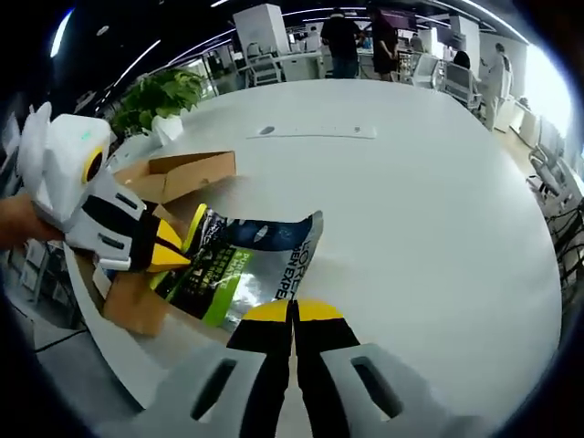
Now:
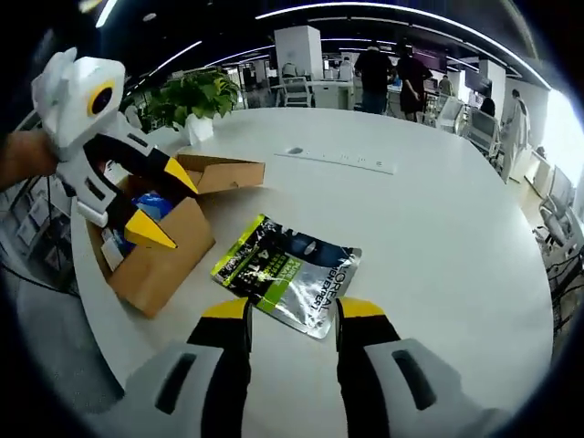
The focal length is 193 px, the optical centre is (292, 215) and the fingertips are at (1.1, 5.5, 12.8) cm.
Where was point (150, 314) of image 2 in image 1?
[150, 333]
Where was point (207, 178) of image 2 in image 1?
[173, 183]
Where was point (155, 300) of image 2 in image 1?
[153, 319]
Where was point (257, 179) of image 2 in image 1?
[228, 170]
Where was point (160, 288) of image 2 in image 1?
[154, 306]
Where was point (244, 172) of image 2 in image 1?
[213, 165]
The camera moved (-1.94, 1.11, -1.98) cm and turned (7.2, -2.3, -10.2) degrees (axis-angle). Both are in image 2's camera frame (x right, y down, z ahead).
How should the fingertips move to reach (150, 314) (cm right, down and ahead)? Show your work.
Same point in image 1: (150, 333)
Lens distortion: too large to triangulate
Depth by eye ≈ 16.9 cm
Right of the camera ≈ -17.9 cm
Down from the camera ≈ 12.5 cm
From the fingertips = (right, down, depth) - fingertips = (-17.9, 12.5, 16.9) - (1.1, 5.5, 12.8) = (-19.0, 7.0, 4.1) cm
Between the fingers? no
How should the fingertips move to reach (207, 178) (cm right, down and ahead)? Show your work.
Same point in image 1: (173, 183)
Lens distortion: too large to triangulate
Depth by eye ≈ 21.7 cm
Right of the camera ≈ -10.4 cm
Down from the camera ≈ -4.6 cm
From the fingertips = (right, down, depth) - fingertips = (-10.4, -4.6, 21.7) - (1.1, 5.5, 12.8) = (-11.5, -10.1, 8.9) cm
Between the fingers? no
